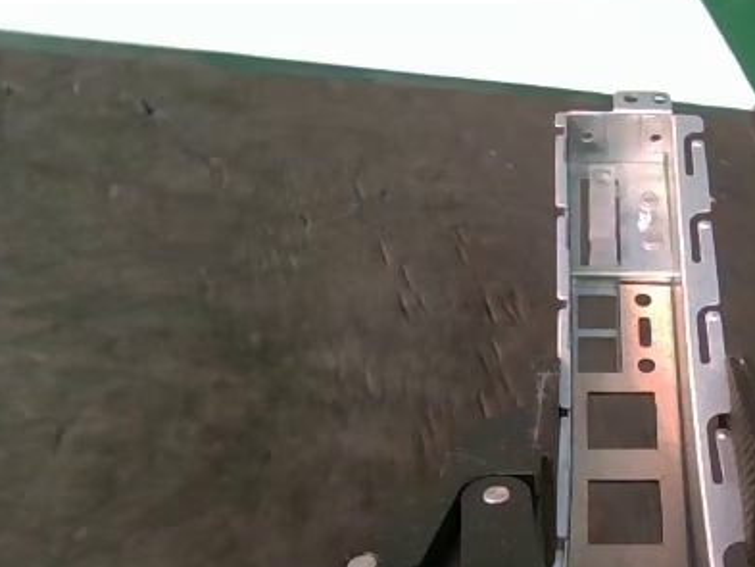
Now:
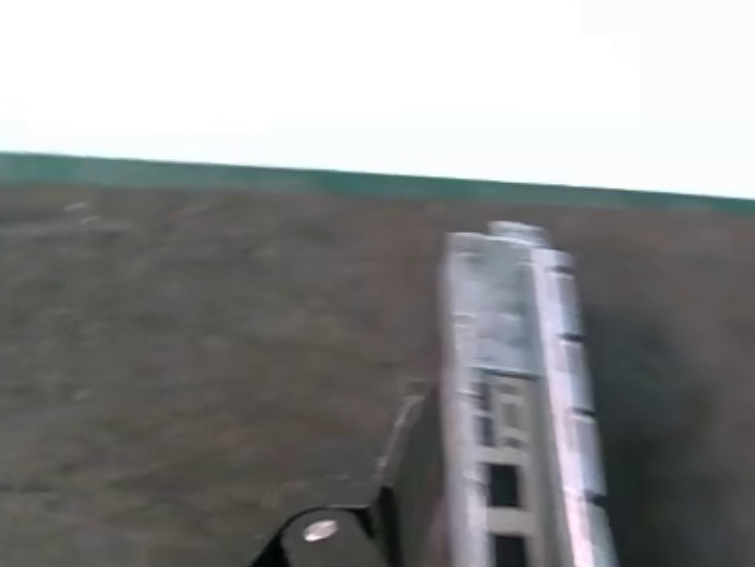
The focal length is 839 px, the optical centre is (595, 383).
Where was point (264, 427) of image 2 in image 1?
[171, 267]
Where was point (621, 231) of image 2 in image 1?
[519, 115]
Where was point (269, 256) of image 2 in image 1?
[168, 119]
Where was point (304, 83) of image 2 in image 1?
out of view
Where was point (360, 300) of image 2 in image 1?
[262, 162]
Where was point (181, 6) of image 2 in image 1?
out of view
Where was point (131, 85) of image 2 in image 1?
out of view
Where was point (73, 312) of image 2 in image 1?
out of view
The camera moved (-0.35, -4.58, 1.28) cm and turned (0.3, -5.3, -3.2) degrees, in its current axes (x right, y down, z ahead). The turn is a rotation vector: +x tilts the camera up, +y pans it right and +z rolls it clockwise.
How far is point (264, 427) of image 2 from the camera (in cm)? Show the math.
In image 1: (171, 267)
Lens distortion: small
With the camera's turn undone = (171, 267) rotated by (-0.3, 5.3, 3.2) degrees = (271, 256)
Shift in y = 256 − 427 = -171 px
Pixels from centre = 256 − 383 = -127 px
Depth = (focal length × move down − pixels from centre × move ahead) ÷ shift = (839 × (-4.58) − (-127) × 1.28) ÷ (-171) = (-3842.62 − (-162.56)) ÷ (-171) = -3680.06 ÷ (-171) = 21.5 cm
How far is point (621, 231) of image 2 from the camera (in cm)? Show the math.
In image 1: (519, 115)
Lens distortion: small
With the camera's turn undone = (519, 115) rotated by (-0.3, 5.3, 3.2) degrees = (612, 119)
Shift in y = 119 − 231 = -112 px
Pixels from centre = 119 − 383 = -264 px
Depth = (focal length × move down − pixels from centre × move ahead) ÷ shift = (839 × (-4.58) − (-264) × 1.28) ÷ (-112) = (-3842.62 − (-337.92)) ÷ (-112) = -3504.7 ÷ (-112) = 31.3 cm
